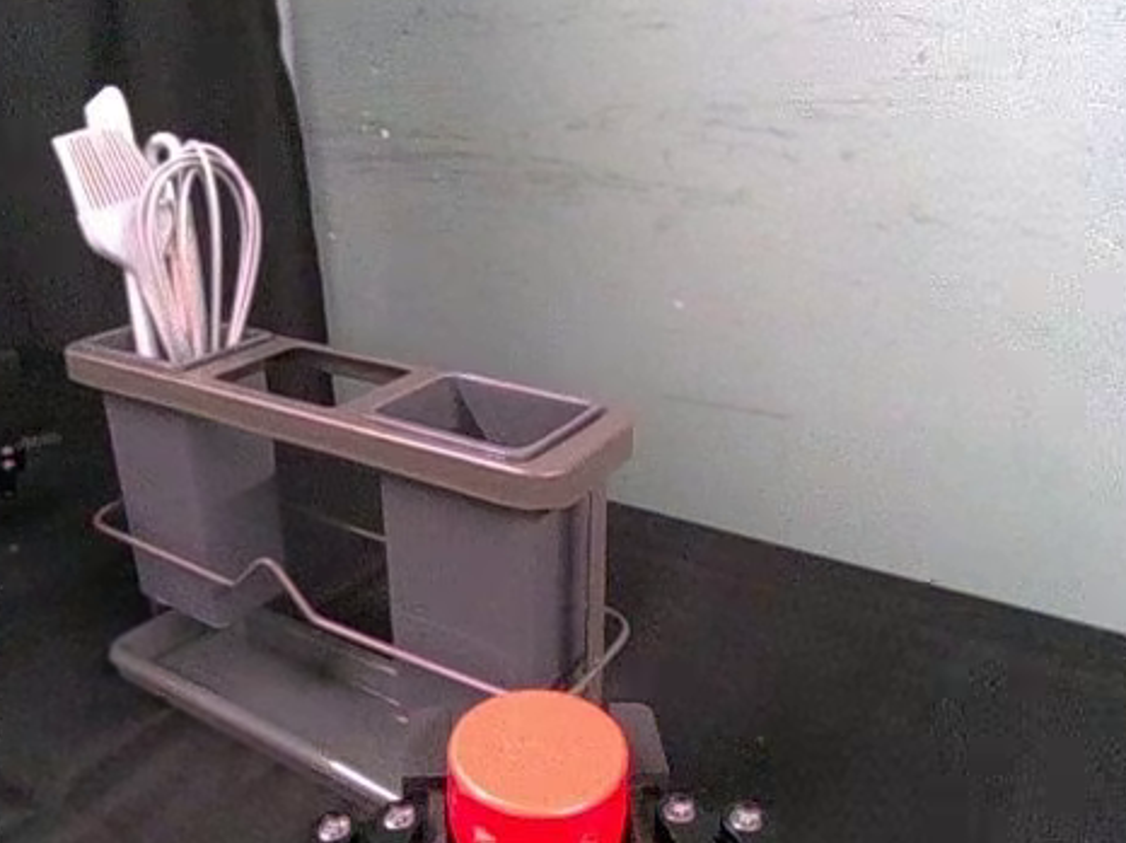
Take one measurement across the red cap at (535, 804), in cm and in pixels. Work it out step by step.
Physical span ~ 2.5 cm
Edges: (448, 804), (629, 804)
Span in pixels = 629 - 448 = 181 px
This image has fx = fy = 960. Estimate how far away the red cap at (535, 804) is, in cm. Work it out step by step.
Distance from the camera = focal length * physical span / span in pixels = 960 * 2.5 / 181 = 13.3 cm
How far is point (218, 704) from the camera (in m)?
0.401
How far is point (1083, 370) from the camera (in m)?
0.679
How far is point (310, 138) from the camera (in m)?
1.012
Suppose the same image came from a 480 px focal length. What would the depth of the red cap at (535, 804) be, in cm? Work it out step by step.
Distance from the camera = focal length * physical span / span in pixels = 480 * 2.5 / 181 = 6.6 cm
